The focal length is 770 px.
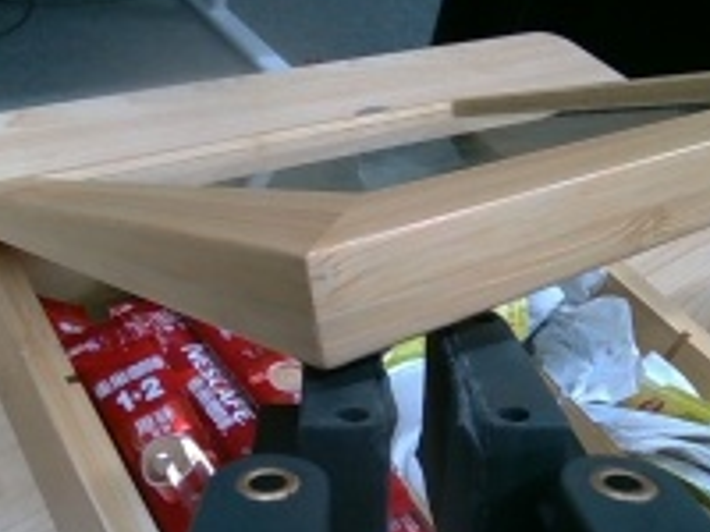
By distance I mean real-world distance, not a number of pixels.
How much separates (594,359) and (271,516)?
0.23 meters

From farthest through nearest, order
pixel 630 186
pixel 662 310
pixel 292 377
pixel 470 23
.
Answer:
pixel 470 23, pixel 662 310, pixel 292 377, pixel 630 186

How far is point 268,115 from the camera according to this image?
48.7cm

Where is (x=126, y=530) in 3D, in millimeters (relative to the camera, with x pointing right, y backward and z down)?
(-58, -187, 66)

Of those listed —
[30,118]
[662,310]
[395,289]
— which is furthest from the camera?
[30,118]

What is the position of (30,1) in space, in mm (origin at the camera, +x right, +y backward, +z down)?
(-807, -1924, -655)

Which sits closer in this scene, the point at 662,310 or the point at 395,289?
the point at 395,289

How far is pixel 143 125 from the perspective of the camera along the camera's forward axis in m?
0.45

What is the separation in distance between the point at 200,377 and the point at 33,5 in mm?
1970

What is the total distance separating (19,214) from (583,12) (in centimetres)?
116.1

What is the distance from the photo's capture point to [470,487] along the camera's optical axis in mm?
77

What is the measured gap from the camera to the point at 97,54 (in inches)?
70.97

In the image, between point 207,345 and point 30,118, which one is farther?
point 30,118

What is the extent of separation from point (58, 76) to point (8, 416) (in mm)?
1584

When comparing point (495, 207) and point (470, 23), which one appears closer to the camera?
point (495, 207)

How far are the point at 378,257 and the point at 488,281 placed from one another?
0.02 meters

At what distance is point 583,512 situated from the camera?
0.07 metres

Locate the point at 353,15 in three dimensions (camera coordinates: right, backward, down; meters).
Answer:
(-0.007, -2.265, -0.714)

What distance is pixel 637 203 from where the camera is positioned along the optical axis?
11.0cm

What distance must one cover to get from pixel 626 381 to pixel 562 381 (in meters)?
0.02

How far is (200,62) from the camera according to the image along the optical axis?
1.88 m

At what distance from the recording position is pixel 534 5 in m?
1.25

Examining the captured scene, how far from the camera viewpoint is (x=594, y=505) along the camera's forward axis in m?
0.07
